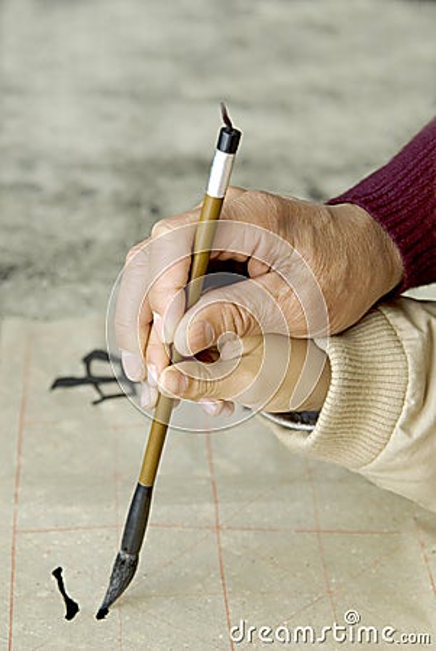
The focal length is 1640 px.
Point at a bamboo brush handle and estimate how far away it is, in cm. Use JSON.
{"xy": [191, 298], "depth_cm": 79.1}
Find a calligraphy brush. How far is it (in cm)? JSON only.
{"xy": [165, 402], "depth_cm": 81.7}
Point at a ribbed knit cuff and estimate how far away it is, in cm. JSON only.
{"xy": [404, 206], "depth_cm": 92.4}
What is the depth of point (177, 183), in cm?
122.5
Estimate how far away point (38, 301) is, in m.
1.080
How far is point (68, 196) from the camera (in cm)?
120.2
